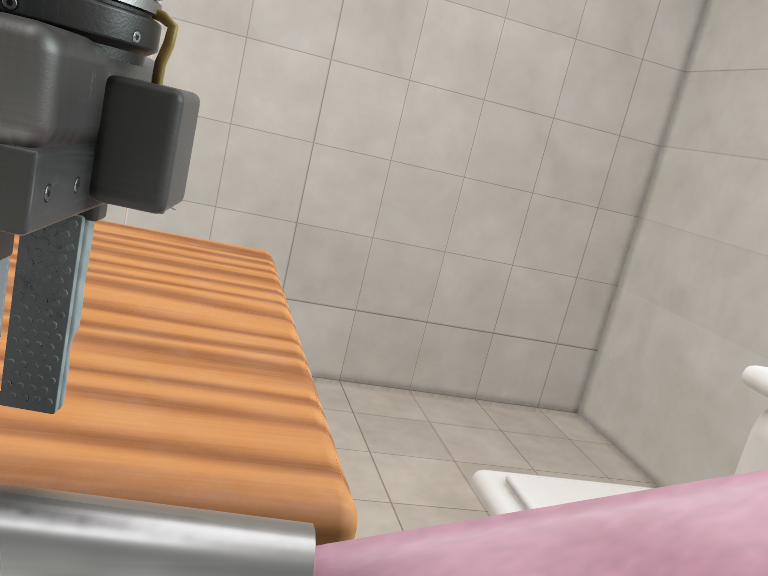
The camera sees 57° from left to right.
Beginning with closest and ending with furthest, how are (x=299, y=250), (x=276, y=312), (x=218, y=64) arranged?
(x=276, y=312) → (x=218, y=64) → (x=299, y=250)

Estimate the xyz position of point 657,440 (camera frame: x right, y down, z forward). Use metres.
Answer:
(1.015, 0.566, 2.635)

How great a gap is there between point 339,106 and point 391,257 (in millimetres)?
607

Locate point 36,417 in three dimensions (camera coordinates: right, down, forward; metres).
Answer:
(-0.206, 0.077, 0.421)

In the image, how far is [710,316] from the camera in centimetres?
248.2

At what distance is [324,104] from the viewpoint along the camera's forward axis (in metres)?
2.570

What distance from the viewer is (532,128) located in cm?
277.0

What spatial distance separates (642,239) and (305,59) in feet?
5.029

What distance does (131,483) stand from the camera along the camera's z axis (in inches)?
14.90

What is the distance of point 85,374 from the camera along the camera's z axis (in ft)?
1.617

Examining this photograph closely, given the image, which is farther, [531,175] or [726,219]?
[531,175]

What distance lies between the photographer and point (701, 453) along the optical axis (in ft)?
7.918

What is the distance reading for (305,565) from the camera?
0.217m

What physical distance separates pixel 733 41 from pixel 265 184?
1796 millimetres

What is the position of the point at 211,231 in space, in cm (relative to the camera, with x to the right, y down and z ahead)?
(-63.2, -20.7, 260.0)

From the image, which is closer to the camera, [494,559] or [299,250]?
[494,559]

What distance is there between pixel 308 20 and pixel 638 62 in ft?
4.279

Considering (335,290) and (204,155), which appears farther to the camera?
(335,290)

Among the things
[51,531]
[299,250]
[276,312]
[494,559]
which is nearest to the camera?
[51,531]

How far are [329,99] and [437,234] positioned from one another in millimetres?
664

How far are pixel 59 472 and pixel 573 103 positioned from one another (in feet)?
8.866

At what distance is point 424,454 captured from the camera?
238.6 centimetres

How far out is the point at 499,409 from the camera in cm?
298.1
